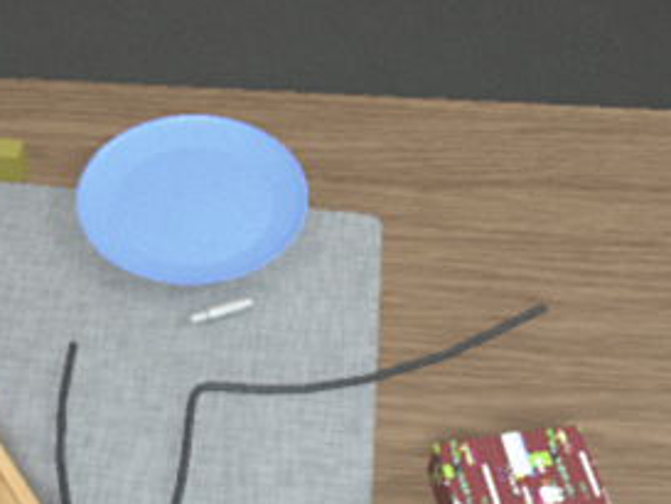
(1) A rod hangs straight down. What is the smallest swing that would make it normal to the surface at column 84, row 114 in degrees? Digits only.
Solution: 0
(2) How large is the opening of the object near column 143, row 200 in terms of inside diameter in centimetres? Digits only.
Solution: 15
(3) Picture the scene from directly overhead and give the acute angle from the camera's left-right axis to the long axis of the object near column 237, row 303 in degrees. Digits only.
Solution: 24
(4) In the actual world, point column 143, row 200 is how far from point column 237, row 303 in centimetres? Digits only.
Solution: 11
